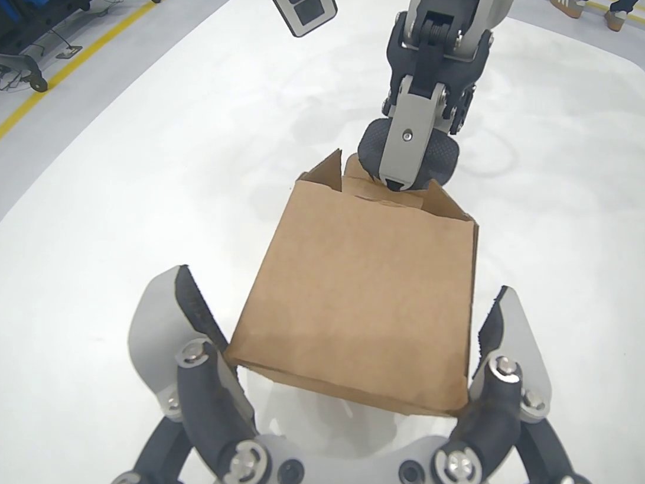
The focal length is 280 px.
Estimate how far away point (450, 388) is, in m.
0.09
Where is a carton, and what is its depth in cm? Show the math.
Position in the image: (360, 294)
Edge pixels: (266, 251), (470, 323)
Apparent size = √((470 - 266)² + (323 - 251)²) = 216 px
True size ≈ 7.9 cm
Distance = focal length · true size / apparent size = 280 · 7.9 / 216 = 10.2 cm
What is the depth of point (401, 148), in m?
0.15
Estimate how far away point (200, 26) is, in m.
0.32
